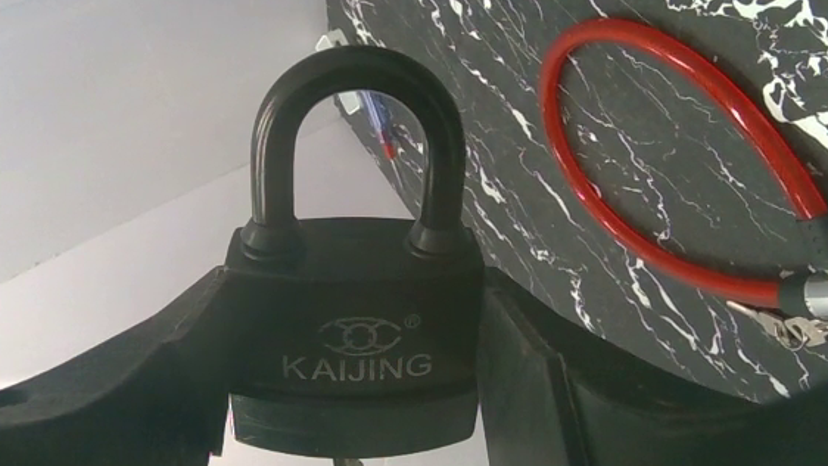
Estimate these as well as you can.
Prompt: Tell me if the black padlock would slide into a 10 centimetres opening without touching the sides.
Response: yes

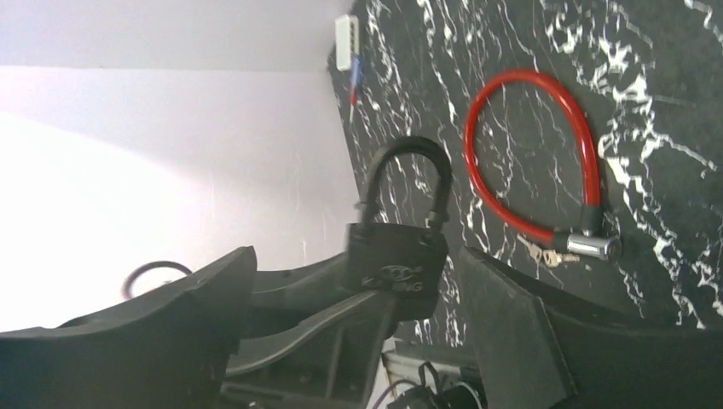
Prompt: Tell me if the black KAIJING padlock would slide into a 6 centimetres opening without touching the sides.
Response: yes

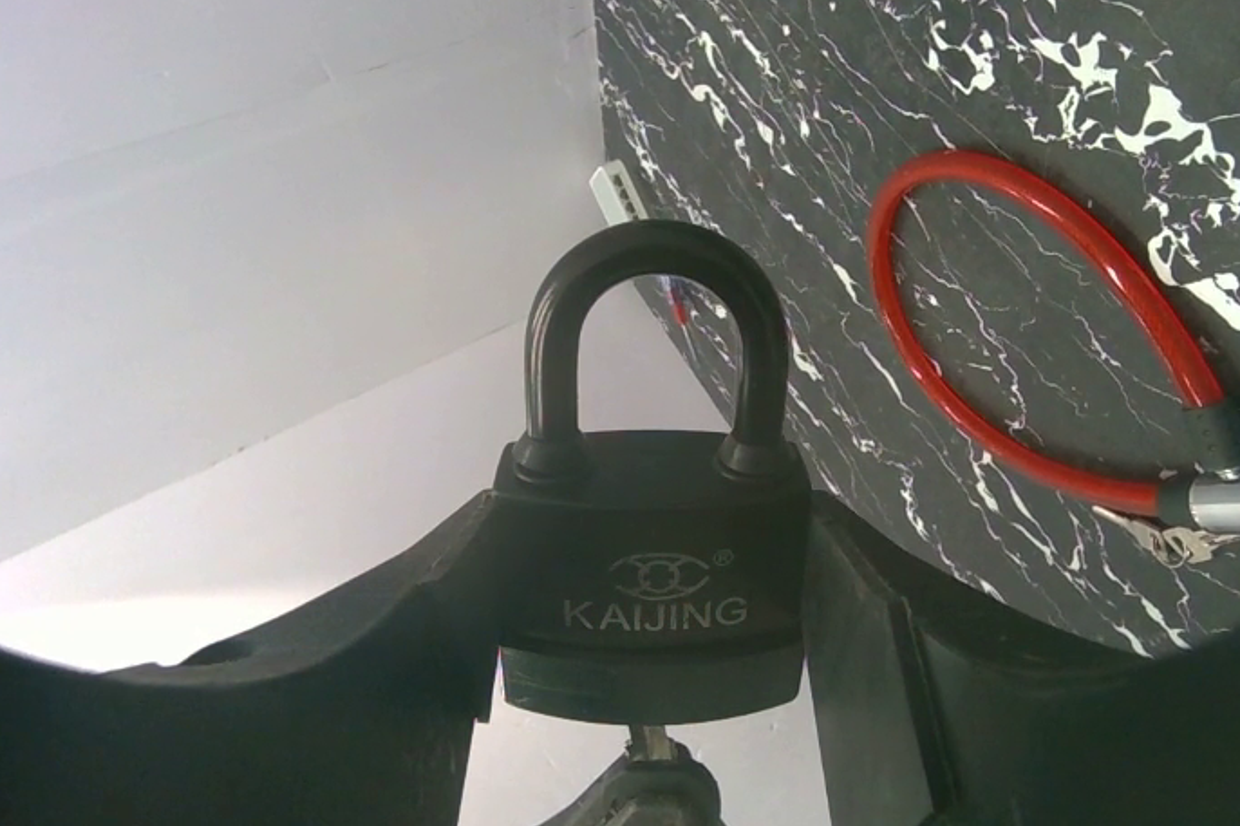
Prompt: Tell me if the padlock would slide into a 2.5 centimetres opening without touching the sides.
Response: no

